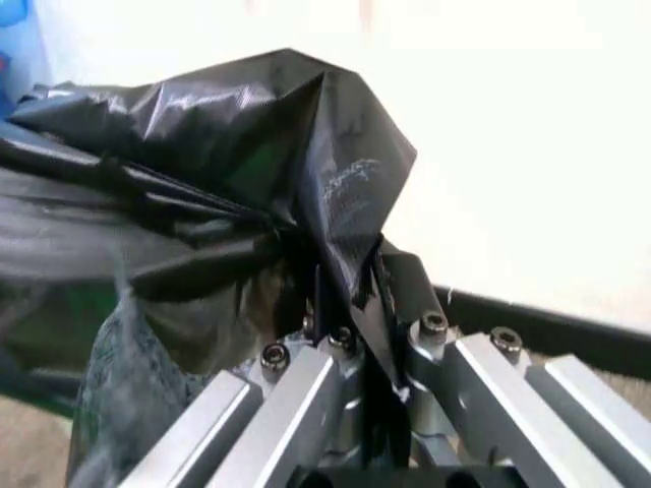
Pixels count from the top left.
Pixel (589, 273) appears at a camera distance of 39.5 centimetres.
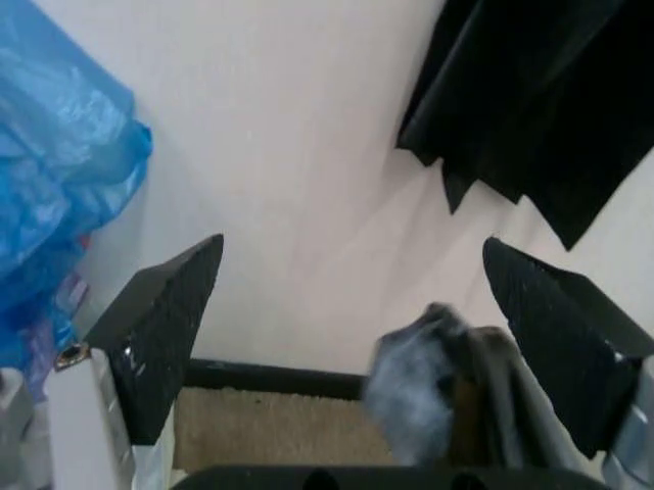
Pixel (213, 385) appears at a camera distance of 59.1 centimetres.
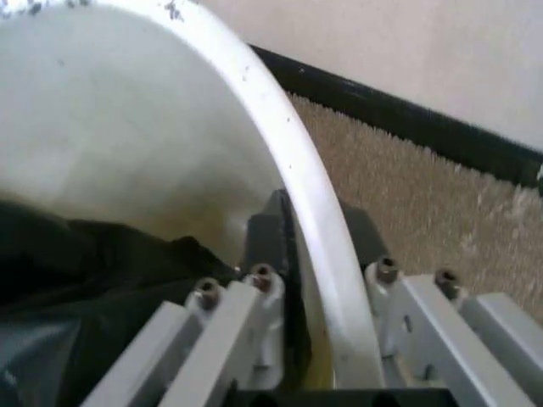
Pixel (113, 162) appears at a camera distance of 17.6 centimetres.
